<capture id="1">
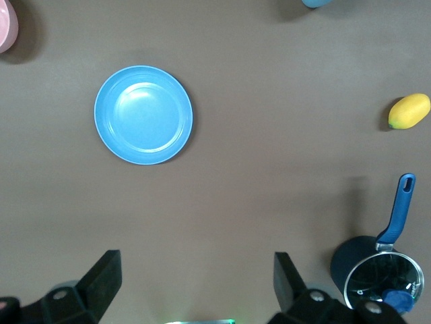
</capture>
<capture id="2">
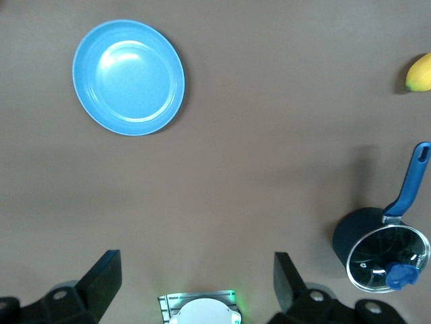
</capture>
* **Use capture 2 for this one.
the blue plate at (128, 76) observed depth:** 19.0 inches
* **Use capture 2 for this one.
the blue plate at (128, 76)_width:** 8.0 inches
